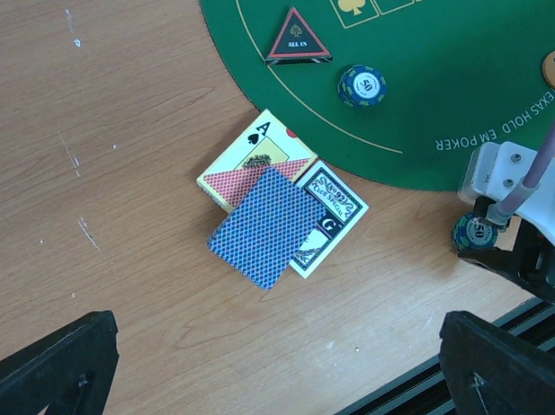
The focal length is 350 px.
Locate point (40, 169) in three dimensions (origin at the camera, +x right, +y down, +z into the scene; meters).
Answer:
(-0.211, -0.034, 0.309)

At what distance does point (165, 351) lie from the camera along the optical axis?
305 mm

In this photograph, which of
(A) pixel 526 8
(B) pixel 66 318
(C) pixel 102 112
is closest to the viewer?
(B) pixel 66 318

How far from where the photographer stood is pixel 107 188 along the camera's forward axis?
31.5 centimetres

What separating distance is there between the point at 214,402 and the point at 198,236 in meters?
0.15

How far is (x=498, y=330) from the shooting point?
0.08 m

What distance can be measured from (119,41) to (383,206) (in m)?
0.30

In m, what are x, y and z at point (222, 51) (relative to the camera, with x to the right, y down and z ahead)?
(-0.054, -0.152, 0.342)

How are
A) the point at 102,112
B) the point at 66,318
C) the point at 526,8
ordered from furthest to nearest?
the point at 526,8 → the point at 102,112 → the point at 66,318

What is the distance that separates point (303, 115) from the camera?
13.58 inches

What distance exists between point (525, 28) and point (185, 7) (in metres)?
0.37

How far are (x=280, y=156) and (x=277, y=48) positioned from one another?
110mm

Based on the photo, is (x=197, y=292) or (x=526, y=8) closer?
(x=197, y=292)

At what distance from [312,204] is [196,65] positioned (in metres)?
0.18

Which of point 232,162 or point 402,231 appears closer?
point 232,162

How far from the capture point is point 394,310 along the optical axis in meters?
0.34

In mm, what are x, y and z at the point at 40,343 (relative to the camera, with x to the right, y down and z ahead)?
(-48, 27, 70)

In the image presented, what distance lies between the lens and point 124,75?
0.33 m

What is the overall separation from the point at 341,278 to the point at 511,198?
0.519 ft

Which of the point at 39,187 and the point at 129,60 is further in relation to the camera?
the point at 129,60

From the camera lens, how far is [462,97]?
37.0 cm

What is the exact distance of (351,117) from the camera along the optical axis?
35.1cm

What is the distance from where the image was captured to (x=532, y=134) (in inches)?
14.80
